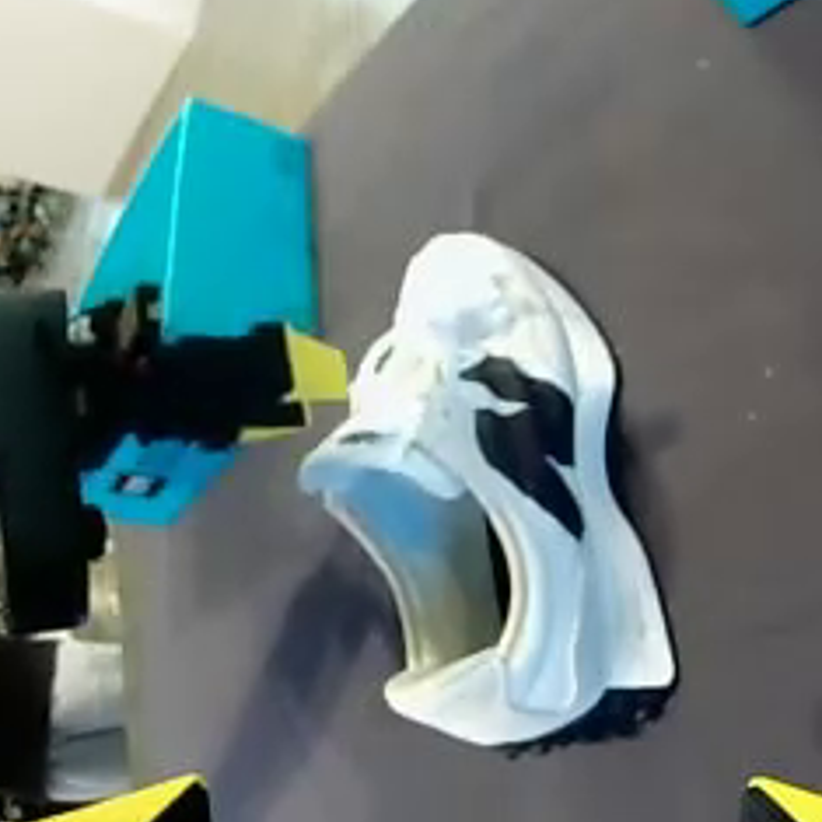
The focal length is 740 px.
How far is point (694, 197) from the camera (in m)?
0.34
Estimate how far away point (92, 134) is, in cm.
483.6
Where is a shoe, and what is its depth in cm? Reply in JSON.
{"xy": [466, 470], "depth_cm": 29.8}
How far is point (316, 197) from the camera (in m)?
0.64
